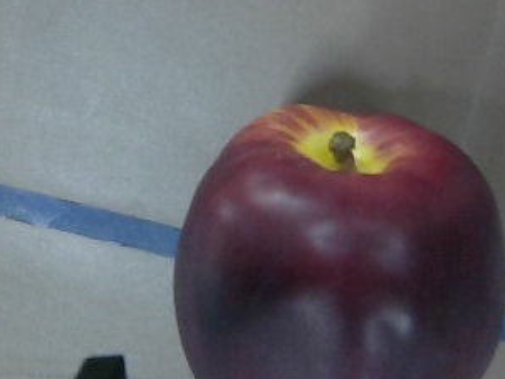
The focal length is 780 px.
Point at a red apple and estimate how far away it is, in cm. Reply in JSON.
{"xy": [341, 265], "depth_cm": 15.9}
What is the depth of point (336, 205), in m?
0.162
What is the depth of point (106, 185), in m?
0.230
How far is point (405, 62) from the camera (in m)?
0.212
